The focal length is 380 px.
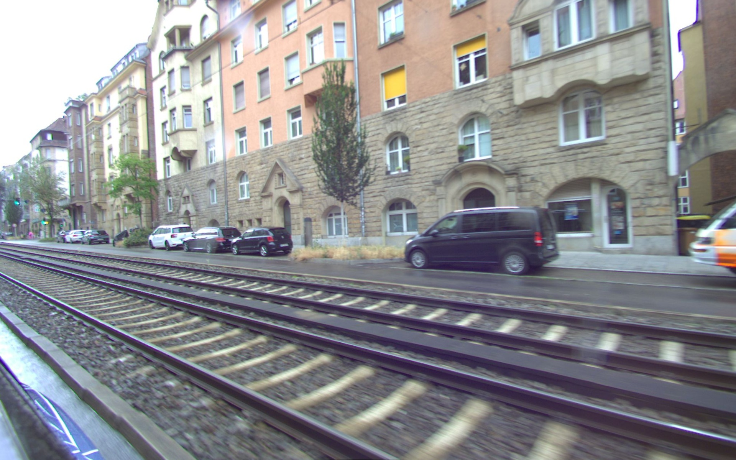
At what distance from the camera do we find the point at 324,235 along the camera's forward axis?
23.0 metres

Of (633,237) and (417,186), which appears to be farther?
(417,186)

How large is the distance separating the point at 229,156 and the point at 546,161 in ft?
74.8

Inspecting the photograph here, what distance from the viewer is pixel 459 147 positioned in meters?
16.9

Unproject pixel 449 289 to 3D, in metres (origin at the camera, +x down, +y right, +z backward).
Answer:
(1.23, 1.80, -7.92)

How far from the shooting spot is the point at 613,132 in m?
13.1

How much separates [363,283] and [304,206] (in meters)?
15.1

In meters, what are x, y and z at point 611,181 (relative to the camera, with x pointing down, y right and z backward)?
(-1.62, 8.86, -13.60)

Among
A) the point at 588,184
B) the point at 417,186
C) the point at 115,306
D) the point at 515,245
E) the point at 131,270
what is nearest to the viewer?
the point at 115,306

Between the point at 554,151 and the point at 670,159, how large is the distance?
11.5 ft

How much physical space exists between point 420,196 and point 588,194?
6940 mm

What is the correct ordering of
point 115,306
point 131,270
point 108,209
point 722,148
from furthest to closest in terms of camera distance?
1. point 108,209
2. point 131,270
3. point 722,148
4. point 115,306

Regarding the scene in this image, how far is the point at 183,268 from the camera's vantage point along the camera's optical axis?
14.1 metres

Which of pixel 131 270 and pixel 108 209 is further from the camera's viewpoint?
pixel 108 209

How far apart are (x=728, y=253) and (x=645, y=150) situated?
225 inches

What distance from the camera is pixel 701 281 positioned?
878 centimetres

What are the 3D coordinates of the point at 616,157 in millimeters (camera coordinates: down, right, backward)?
(-2341, 8653, -13012)

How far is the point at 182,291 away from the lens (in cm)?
879

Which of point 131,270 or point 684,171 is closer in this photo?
point 684,171

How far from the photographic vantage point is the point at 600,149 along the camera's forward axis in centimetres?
1339

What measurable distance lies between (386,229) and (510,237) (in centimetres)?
978

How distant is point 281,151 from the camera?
81.9 ft

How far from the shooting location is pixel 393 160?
65.8ft
